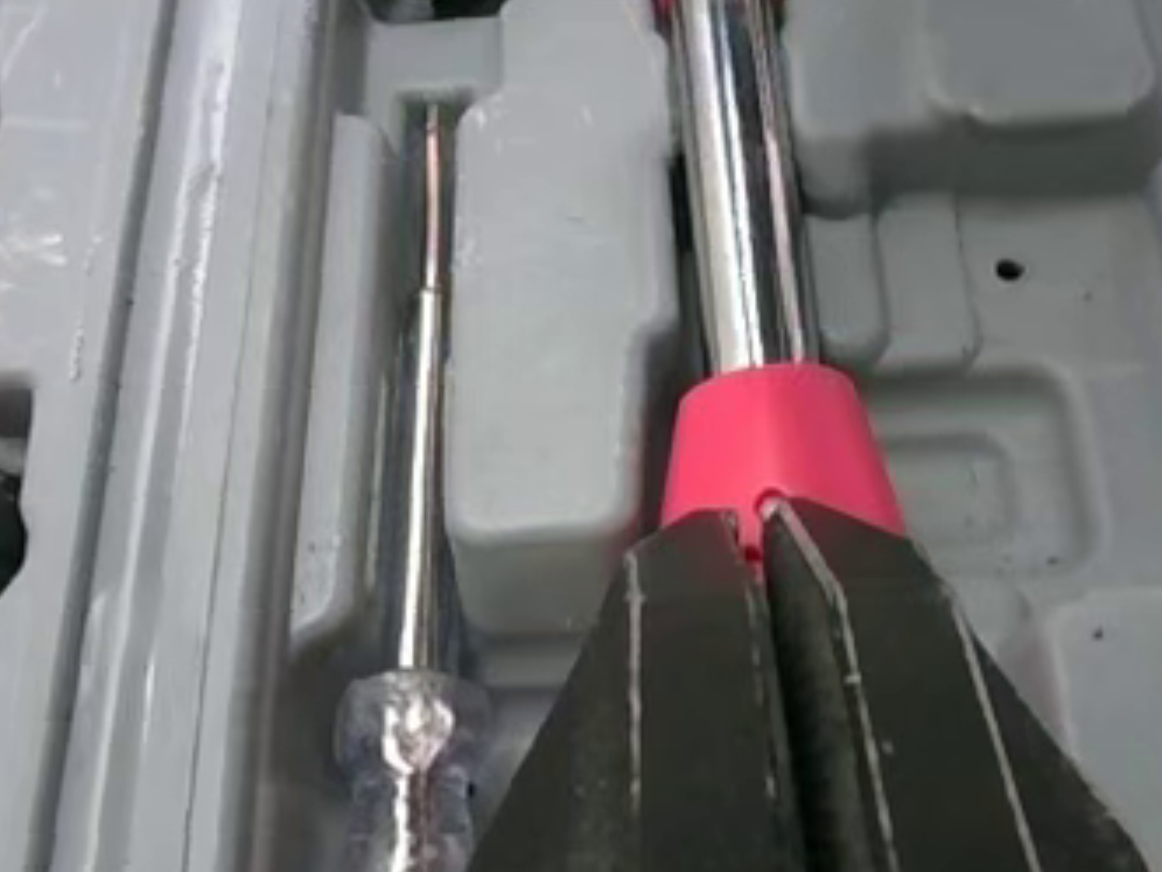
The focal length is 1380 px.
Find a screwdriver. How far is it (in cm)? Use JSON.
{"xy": [411, 726], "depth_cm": 10.6}
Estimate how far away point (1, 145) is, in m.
0.13
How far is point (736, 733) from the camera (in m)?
0.07
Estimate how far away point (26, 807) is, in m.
0.10
